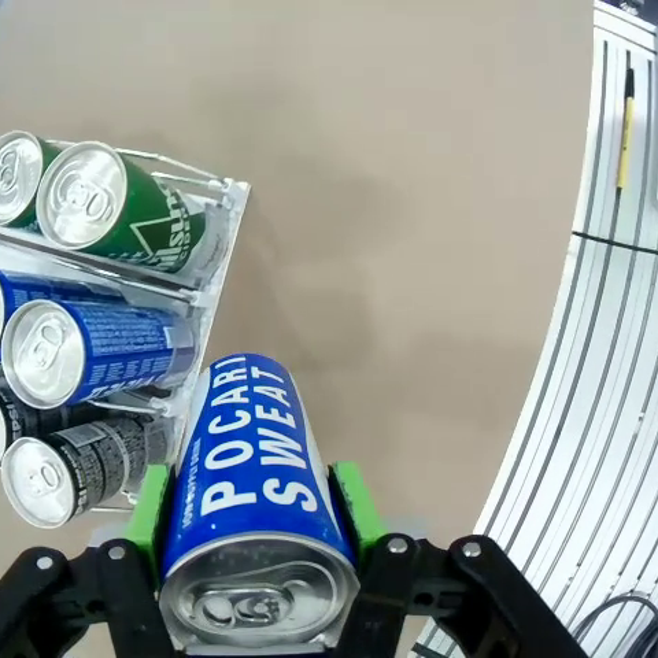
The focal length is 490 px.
To increase the gap between the blue Pocari Sweat can near (258,558) and the blue beverage can near (71,352) by moving only the blue Pocari Sweat can near (258,558), do I sweep it left or right in the image? Format: JSON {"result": "right"}
To shift the view from the blue Pocari Sweat can near (258,558) toward the blue beverage can near (71,352), should the camera pan right or left? Format: JSON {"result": "left"}
If a torch held at the camera lights two identical objects, which ends up lit more strongly, the blue beverage can near (71,352) or the blue Pocari Sweat can near (258,558)? Format: JSON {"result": "the blue Pocari Sweat can"}
Sorting by position in the frame with the highest in the image listed first, which of the blue Pocari Sweat can near (258,558) or the blue beverage can near (71,352) comes first? Format: JSON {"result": "the blue beverage can"}
